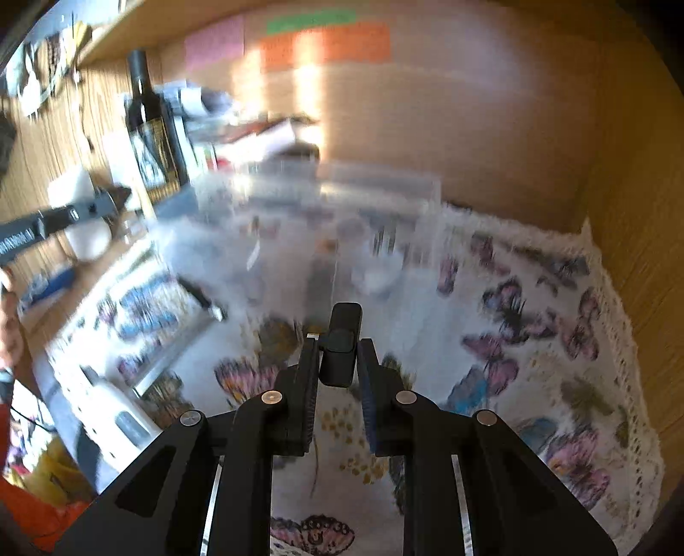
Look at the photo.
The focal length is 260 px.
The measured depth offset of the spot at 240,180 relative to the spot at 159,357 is 17 centimeters.
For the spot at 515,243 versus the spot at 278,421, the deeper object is the spot at 515,243.
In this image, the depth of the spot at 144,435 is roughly 12 centimeters.
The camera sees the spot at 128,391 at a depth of 15 centimeters.
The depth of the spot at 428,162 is 34 centimeters.
